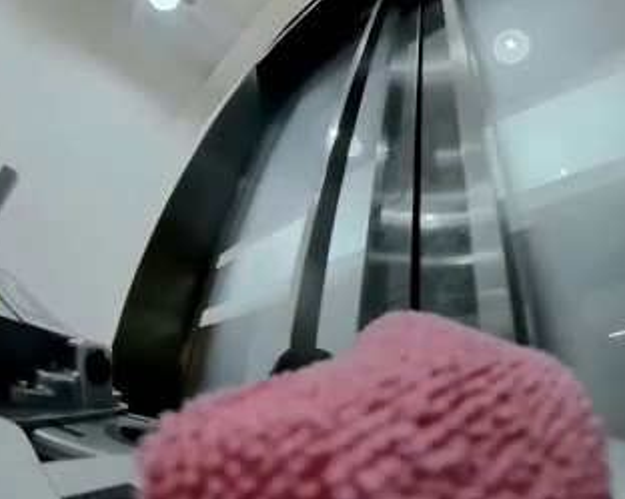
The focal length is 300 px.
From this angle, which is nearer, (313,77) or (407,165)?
(407,165)

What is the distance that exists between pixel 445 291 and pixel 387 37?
0.85 metres

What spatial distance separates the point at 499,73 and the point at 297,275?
1.496 ft

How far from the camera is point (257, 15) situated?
13.474 feet

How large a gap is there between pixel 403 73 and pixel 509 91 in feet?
1.03

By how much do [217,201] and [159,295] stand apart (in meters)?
0.42

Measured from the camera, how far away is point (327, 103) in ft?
3.18

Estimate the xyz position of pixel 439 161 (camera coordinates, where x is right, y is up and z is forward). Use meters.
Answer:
(0.170, 0.126, 0.385)

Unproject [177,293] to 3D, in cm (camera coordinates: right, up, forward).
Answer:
(-46.2, -14.5, 106.7)

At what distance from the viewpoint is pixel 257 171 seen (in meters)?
1.22

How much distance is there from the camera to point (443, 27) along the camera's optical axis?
58.9cm

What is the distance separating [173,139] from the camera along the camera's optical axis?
4670mm

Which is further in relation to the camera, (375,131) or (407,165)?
(375,131)

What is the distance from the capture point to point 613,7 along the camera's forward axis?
23.9 centimetres

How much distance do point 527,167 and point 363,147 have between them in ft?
1.16

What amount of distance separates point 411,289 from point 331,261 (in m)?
0.20

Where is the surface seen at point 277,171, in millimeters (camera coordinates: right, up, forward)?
(-119, 249, 1005)

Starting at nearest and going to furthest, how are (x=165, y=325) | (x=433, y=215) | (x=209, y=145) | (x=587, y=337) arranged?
(x=587, y=337), (x=433, y=215), (x=165, y=325), (x=209, y=145)

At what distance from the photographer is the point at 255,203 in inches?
40.79

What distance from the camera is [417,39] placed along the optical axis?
662mm

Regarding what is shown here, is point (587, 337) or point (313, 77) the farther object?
point (313, 77)

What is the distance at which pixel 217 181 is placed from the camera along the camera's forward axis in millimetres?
1278

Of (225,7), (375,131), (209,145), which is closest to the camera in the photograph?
(375,131)
